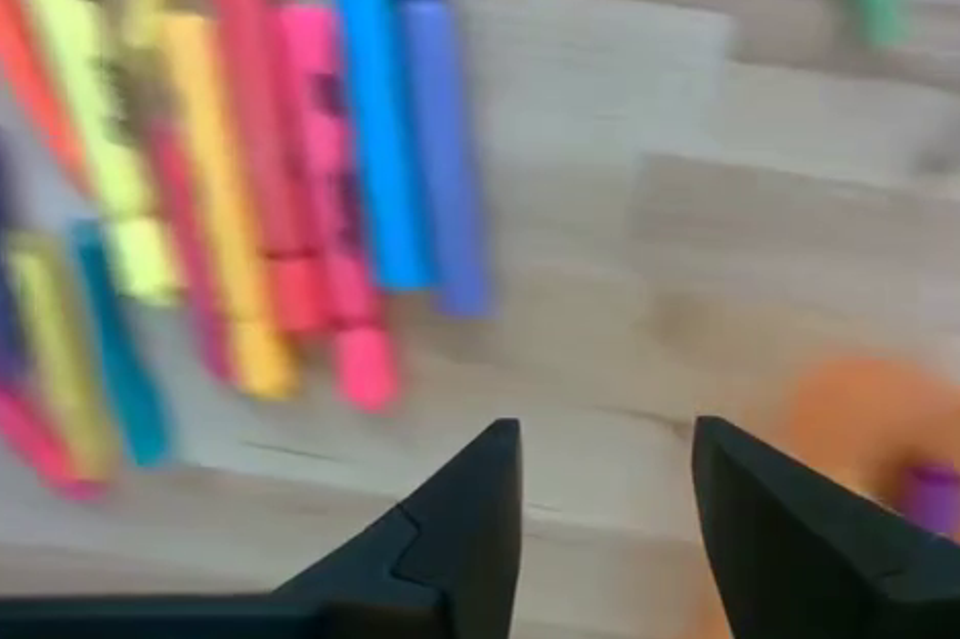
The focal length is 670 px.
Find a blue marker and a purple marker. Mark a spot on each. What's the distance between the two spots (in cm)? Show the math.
Blue marker: pixel (394, 136), depth ≈ 19.9 cm
Purple marker: pixel (434, 66), depth ≈ 19.5 cm
Difference across the image ≈ 2.3 cm
Depth difference = 19.9 - 19.5 = 0.4 cm
Total distance = sqrt(difference across the image^2 + depth difference^2) = sqrt(2.3^2 + 0.4^2) = 2.3 cm
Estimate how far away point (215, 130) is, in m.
0.200
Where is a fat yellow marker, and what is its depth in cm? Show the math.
Pixel: (50, 306)
Edges: (27, 231), (96, 480)
Span in the image = sqrt((96 - 27)^2 + (480 - 231)^2) = 258 px
True span ≈ 9.0 cm
Depth = focal length * true span / span in the image = 670 * 9.0 / 258 = 23.4 cm
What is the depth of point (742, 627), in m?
0.091
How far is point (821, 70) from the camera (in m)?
0.205
